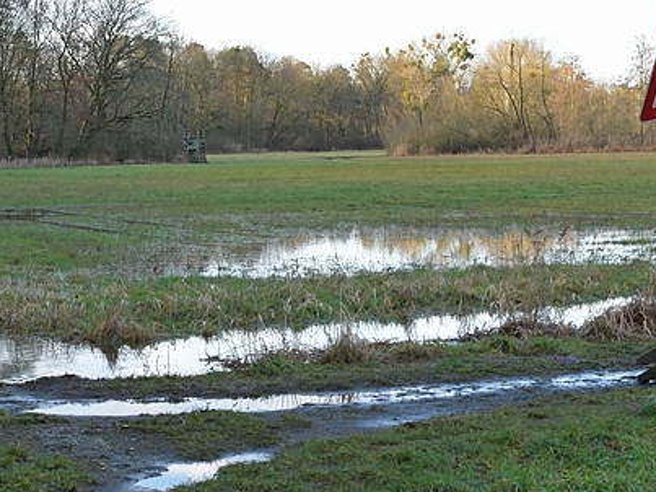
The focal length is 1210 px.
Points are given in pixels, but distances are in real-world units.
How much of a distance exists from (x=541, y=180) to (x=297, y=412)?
117 feet

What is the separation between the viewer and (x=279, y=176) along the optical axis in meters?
53.7

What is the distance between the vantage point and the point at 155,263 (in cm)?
2084

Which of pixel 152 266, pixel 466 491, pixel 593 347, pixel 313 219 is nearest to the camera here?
pixel 466 491

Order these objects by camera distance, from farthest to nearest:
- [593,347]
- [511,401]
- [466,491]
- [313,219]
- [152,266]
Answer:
[313,219], [152,266], [593,347], [511,401], [466,491]

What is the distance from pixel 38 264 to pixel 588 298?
9.98 m

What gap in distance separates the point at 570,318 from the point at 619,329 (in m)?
1.64

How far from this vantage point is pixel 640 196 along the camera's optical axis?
3377 centimetres

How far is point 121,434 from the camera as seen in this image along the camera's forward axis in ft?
29.1

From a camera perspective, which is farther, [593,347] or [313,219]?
[313,219]

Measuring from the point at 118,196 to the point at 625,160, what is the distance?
90.6ft

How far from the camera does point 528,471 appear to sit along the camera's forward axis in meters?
7.06

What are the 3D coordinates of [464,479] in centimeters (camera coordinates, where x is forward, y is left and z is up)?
(696, -79, -136)

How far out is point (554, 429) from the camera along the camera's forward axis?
8056 mm

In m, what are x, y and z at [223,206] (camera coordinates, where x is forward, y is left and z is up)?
(35.71, 3.02, 1.15)

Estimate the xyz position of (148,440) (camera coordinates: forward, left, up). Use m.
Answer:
(8.67, 1.27, -1.39)

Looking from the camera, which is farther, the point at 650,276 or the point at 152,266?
the point at 152,266

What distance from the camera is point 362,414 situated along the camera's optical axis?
31.0 feet

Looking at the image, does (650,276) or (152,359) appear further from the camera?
(650,276)

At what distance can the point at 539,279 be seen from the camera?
1656 centimetres

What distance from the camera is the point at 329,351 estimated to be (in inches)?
460

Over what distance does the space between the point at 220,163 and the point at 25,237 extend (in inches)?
2072

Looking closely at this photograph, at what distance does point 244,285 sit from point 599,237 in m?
9.06
